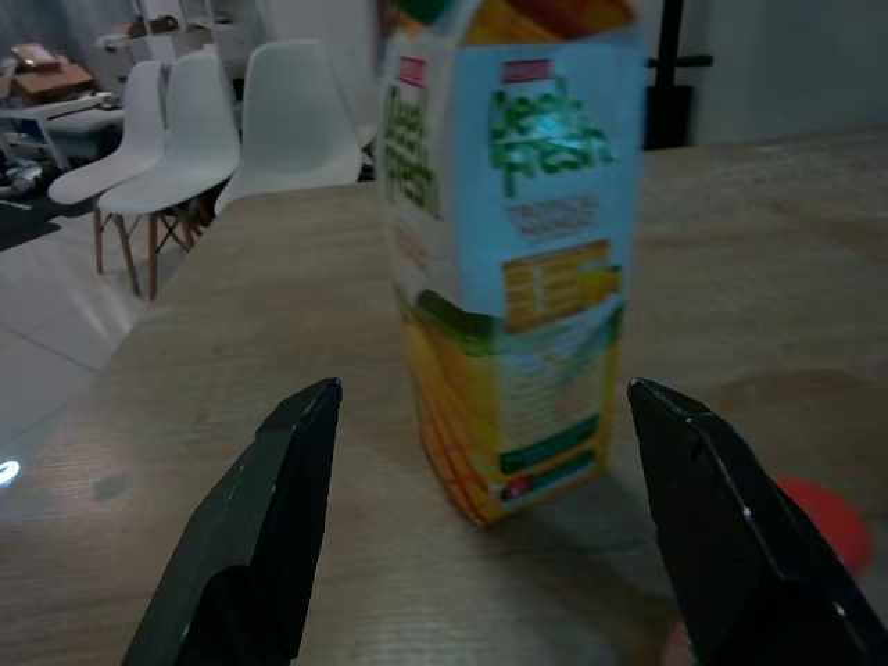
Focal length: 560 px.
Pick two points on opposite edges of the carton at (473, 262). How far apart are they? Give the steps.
Physical size ≈ 9.3 cm
Opposite edges: (389, 262), (630, 262)
Apparent size = 630 - 389 = 241 px
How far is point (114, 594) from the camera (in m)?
0.232
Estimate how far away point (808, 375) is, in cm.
30.9
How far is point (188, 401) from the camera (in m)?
0.338
